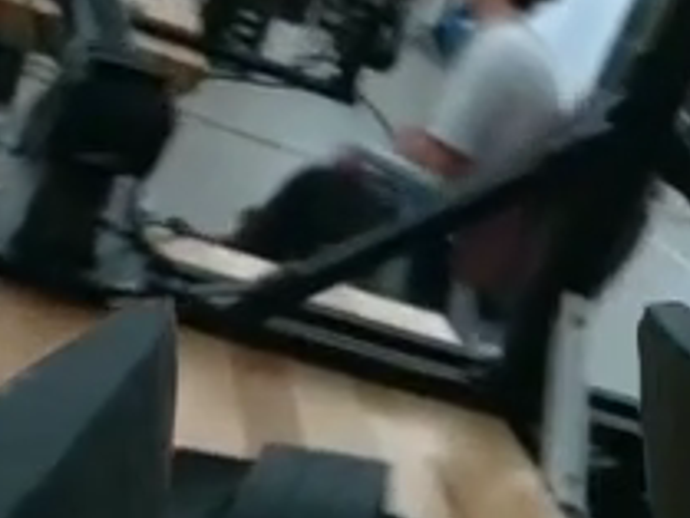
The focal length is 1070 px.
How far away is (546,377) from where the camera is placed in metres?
0.827

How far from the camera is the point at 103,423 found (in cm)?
8.2

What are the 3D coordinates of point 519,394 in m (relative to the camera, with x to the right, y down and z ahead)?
(0.134, 0.103, 0.838)

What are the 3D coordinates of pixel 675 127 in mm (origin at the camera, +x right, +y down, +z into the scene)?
(241, -97, 781)

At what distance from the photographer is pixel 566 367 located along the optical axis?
0.804 m

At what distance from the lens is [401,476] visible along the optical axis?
699 millimetres

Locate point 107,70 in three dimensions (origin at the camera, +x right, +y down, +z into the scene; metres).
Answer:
(-0.155, -0.123, 0.688)

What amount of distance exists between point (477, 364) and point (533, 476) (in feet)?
0.399

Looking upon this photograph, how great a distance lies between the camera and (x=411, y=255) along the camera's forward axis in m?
0.787

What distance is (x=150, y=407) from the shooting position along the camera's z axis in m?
0.094

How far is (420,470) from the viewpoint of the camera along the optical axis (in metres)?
0.715

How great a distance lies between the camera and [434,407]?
0.822 metres

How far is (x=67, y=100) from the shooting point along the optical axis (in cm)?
69.6
